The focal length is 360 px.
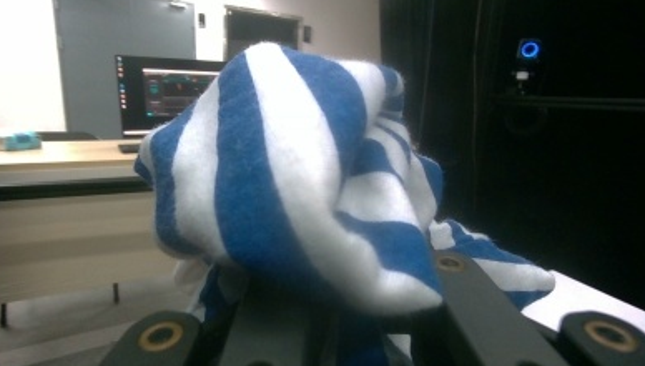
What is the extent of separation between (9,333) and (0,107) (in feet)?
9.10

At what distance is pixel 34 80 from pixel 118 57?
2558mm

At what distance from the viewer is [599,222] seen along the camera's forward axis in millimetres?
1296

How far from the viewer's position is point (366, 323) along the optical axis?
0.07 metres

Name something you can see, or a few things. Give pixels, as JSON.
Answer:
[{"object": "desk", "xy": [50, 155]}]

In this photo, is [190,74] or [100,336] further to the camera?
[190,74]

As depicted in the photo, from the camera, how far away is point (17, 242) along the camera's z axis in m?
1.16

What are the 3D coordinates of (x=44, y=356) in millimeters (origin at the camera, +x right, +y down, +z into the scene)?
(-1020, 637, 1269)

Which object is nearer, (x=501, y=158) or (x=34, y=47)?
(x=501, y=158)

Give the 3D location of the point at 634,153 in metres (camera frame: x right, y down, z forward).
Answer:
(1.023, -0.096, 1.211)

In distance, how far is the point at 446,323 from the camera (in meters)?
0.06

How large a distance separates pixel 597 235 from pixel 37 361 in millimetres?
2051

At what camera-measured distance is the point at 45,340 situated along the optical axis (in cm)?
134.9

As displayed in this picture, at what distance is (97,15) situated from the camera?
11.220 ft

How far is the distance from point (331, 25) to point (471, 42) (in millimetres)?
3646

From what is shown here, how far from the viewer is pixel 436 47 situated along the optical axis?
59.19 inches

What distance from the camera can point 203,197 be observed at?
0.06 m

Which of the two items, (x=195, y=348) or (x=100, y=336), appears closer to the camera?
(x=195, y=348)
